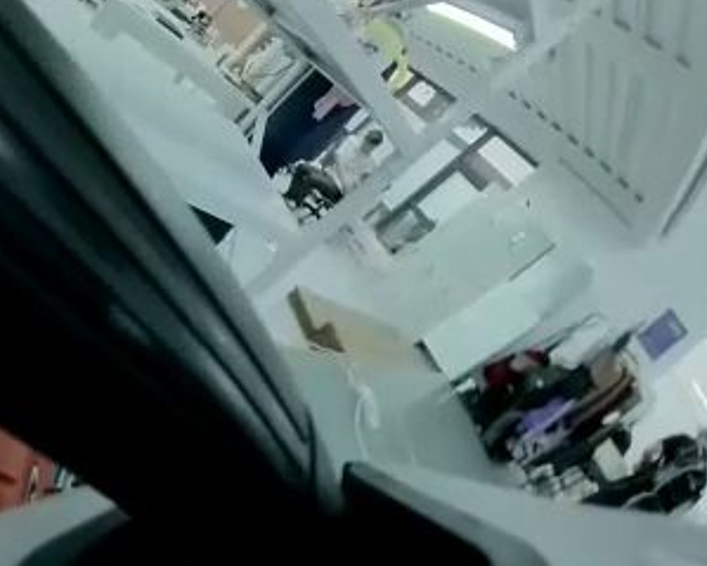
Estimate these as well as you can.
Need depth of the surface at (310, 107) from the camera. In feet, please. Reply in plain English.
Approximately 3.7 ft.
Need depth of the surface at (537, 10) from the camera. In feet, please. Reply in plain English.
Approximately 2.2 ft.
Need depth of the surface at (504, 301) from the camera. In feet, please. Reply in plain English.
Approximately 11.0 ft.
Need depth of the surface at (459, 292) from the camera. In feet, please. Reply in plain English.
Approximately 11.7 ft.
